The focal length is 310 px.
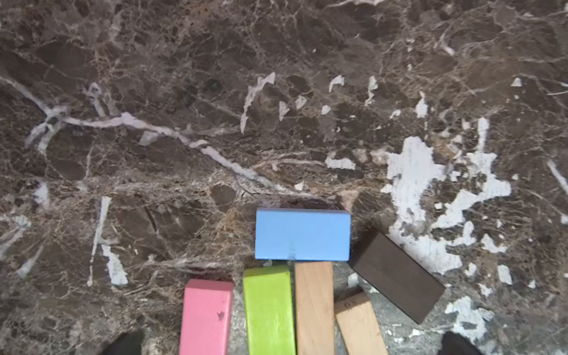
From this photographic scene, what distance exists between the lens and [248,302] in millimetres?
196

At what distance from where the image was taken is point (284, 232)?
0.20 meters

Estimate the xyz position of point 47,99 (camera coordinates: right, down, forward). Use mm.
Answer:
(-149, -46, 200)

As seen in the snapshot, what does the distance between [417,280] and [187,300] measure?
147 mm

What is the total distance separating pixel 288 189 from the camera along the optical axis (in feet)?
0.69

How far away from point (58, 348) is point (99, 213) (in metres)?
0.09

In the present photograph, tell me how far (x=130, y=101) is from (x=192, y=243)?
9.5 centimetres

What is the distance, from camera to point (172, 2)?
201 millimetres

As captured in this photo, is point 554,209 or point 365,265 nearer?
point 365,265

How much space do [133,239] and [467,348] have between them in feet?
0.63

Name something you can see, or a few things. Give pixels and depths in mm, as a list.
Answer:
- tan block [315, 324]: 200 mm
- spare pink block [205, 335]: 196 mm
- green block [269, 320]: 198 mm
- dark brown block [394, 277]: 201 mm
- spare light blue block [302, 234]: 197 mm

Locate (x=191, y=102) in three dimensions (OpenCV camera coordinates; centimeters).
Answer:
(-6.0, -4.6, 20.4)

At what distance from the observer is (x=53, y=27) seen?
199 millimetres

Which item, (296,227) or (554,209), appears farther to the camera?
(554,209)

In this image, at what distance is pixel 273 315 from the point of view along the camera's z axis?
19.8 cm

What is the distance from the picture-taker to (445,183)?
215 mm

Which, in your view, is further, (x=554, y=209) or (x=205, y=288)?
(x=554, y=209)

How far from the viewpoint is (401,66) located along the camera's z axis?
0.21 meters
